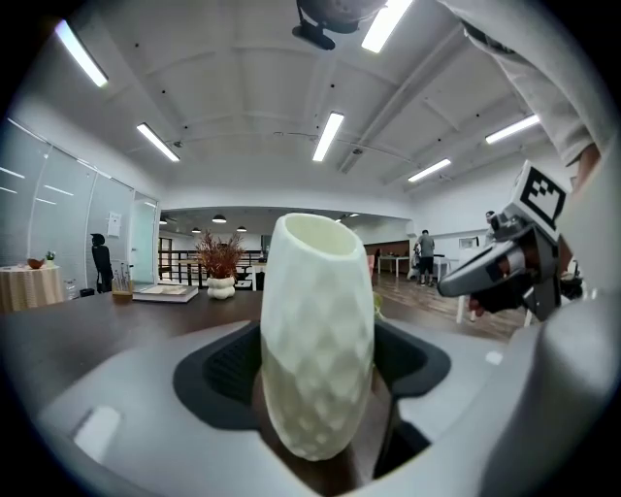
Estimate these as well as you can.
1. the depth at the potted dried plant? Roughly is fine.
0.5 m
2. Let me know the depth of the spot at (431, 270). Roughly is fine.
3.4 m
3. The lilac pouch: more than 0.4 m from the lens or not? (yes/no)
Lilac pouch not found
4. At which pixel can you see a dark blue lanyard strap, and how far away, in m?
Not in view
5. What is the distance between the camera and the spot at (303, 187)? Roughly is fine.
3.7 m
